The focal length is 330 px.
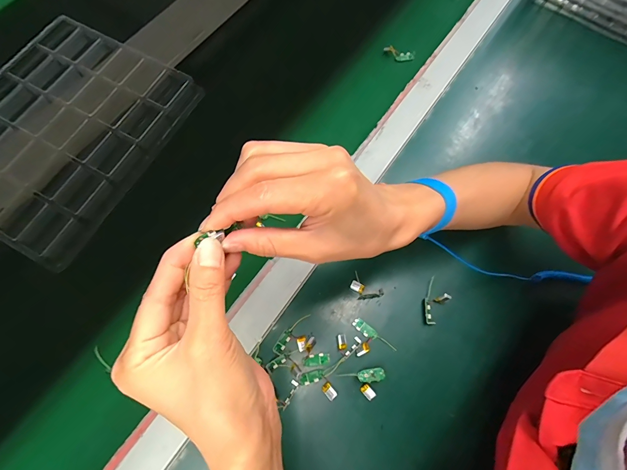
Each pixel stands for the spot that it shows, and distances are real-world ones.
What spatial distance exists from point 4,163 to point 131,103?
162mm

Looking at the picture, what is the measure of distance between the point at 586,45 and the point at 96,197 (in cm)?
73.7

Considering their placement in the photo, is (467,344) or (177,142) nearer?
(467,344)

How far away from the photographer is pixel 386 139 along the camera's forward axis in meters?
0.438

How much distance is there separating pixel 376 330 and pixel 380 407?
0.247ft

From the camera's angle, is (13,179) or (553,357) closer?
(553,357)

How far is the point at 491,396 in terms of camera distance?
33.9 centimetres

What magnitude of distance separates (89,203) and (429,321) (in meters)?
0.420

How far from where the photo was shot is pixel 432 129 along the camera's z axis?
17.17 inches

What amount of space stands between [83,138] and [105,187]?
7.0cm

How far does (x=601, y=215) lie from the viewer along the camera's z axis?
0.815 ft

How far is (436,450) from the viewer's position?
1.061ft

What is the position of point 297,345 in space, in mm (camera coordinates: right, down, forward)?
(-17, 119, 349)

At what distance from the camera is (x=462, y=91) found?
465mm

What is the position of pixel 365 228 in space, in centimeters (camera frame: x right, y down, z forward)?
(3.2, -0.4, 20.0)

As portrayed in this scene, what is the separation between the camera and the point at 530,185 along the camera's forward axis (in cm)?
31.7

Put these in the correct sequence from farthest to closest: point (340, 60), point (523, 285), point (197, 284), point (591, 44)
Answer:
point (340, 60), point (591, 44), point (523, 285), point (197, 284)

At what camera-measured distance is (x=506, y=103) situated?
0.462 m

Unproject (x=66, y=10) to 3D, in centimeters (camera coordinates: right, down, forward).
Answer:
(-66.7, -60.7, 87.9)

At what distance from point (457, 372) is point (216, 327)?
0.285 meters

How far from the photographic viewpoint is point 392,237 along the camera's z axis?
220 mm

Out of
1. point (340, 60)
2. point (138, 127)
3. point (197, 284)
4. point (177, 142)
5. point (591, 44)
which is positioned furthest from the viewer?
point (177, 142)

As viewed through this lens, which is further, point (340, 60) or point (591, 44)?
point (340, 60)
